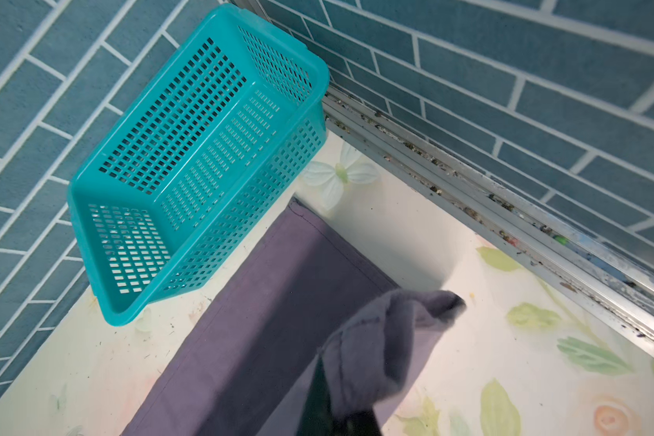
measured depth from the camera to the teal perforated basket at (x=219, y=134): 18 inches
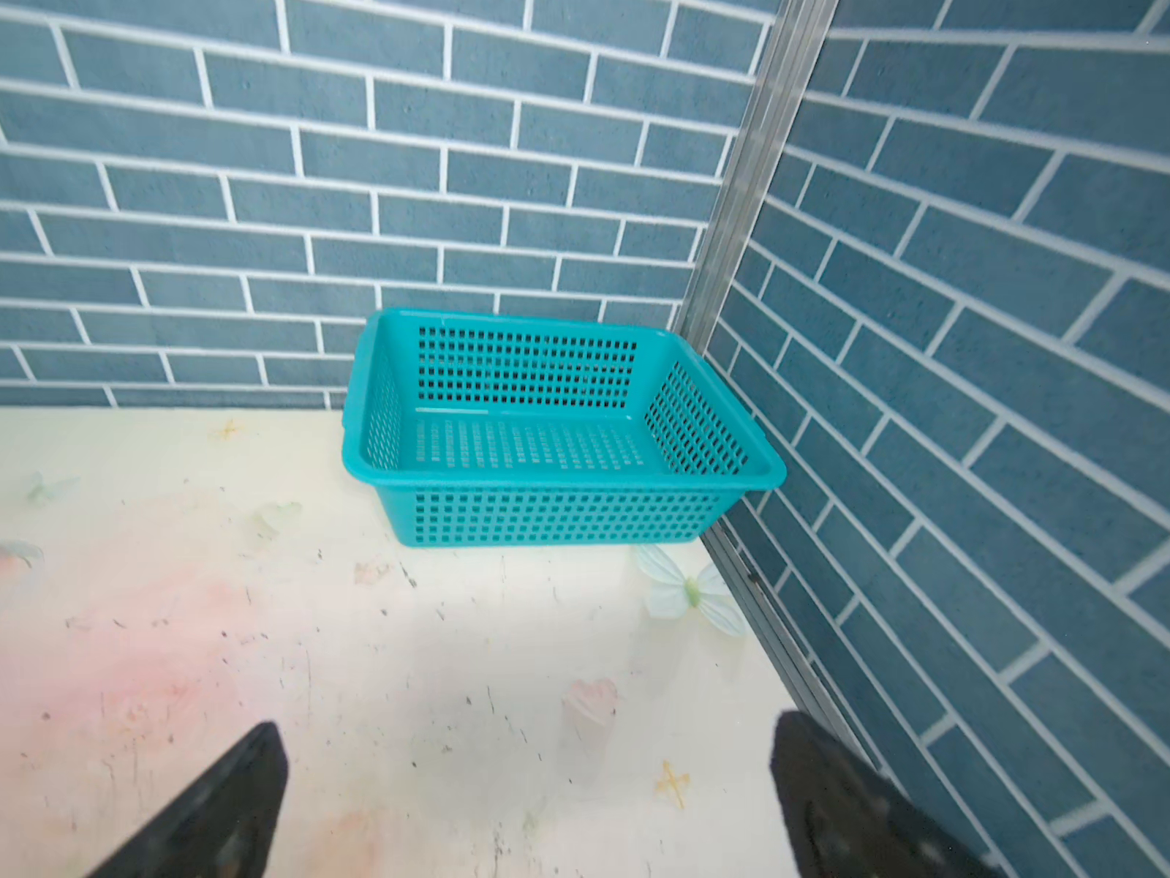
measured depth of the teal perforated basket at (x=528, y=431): 23 inches
